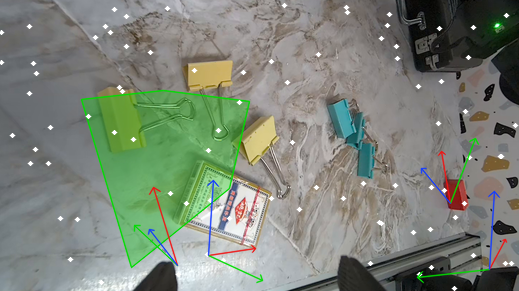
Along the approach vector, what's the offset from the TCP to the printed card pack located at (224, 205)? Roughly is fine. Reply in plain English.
It's 0.12 m.

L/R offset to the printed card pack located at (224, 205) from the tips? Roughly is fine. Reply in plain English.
Close to 0.03 m left.

